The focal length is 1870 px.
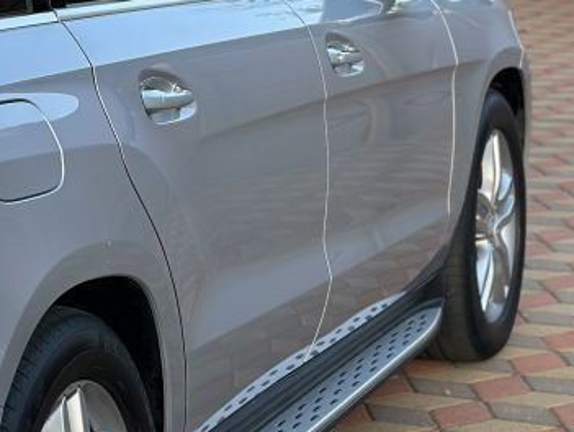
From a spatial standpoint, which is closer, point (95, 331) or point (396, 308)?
point (95, 331)

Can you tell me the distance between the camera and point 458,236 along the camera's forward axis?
18.2ft

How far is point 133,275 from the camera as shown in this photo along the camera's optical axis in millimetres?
3318

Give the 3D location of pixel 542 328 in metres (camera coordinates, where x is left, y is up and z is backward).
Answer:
(-0.88, -0.38, -6.56)

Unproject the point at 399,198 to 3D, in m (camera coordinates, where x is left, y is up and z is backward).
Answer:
(-0.29, 0.05, -4.94)

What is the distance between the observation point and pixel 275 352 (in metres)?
4.18

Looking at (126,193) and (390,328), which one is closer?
(126,193)

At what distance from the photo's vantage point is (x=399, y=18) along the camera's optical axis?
16.4 ft

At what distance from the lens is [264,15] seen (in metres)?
4.12

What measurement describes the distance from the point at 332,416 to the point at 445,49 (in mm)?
1310

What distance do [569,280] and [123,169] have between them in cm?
425

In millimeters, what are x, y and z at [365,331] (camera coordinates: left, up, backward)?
(-202, -298, -4890)

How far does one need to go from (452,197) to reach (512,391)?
0.71 metres

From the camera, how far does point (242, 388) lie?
4.03m

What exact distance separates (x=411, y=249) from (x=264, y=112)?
1226 millimetres

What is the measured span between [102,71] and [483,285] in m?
2.85

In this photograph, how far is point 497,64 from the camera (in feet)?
18.9

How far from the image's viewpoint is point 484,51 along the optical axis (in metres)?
5.63

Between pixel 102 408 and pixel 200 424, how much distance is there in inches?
22.3

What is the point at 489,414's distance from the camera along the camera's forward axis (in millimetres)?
5542

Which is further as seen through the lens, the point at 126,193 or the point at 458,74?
the point at 458,74
